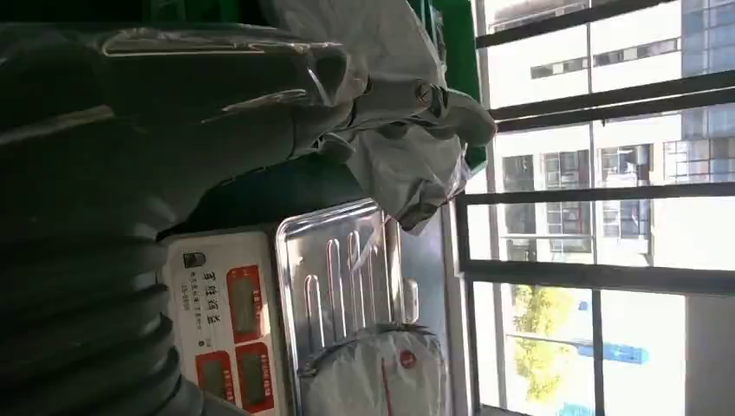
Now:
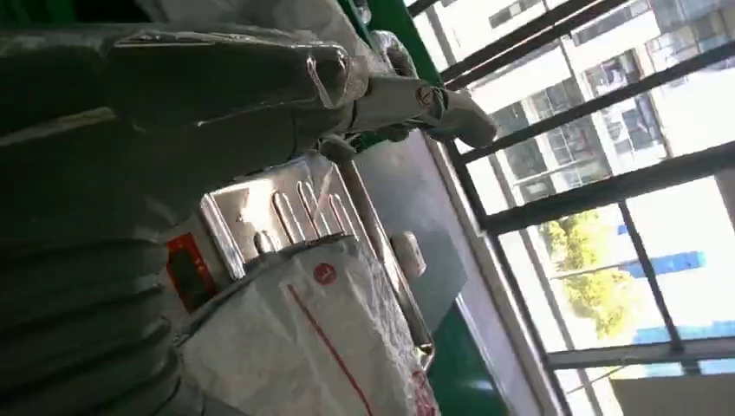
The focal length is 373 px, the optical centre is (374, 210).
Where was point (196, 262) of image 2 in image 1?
[254, 292]
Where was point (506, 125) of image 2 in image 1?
[513, 175]
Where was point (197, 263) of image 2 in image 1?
[254, 293]
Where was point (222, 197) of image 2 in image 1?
[293, 238]
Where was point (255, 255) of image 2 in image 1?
[301, 294]
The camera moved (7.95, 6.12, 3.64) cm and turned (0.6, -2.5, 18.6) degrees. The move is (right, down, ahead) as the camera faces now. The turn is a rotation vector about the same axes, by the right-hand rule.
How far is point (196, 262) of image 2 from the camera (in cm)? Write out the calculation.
In image 1: (254, 292)
Lens distortion: small
Corrected for the turn = (254, 292) rotated by (-0.6, 2.5, -18.6) degrees = (304, 326)
Shift in x = 304 - 196 = 108 px
Pixels from centre = 304 - 374 = -70 px
Depth = (focal length · move right - pixels from centre · move ahead) / shift = (373 · 7.95 - (-70) · 3.64) / 108 = (2965.35 - (-254.8)) / 108 = 3220.15 / 108 = 29.8 cm
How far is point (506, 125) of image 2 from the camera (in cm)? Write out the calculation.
In image 1: (513, 175)
Lens distortion: small
Corrected for the turn = (513, 175) rotated by (-0.6, 2.5, -18.6) degrees = (513, 133)
Shift in y = 133 - 125 = 8 px, too small to triangulate
Depth ≈ 255.2 cm
